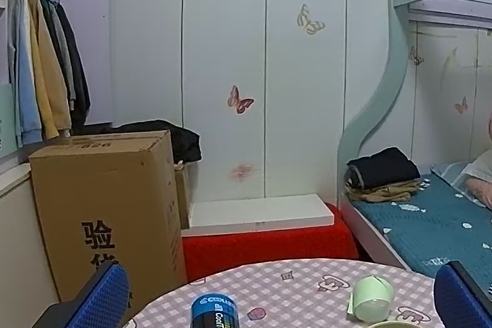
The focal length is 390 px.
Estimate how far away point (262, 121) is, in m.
1.884
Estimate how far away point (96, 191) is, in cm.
109.4
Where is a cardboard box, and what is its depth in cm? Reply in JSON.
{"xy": [184, 179], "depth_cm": 156.3}
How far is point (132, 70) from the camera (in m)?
1.718
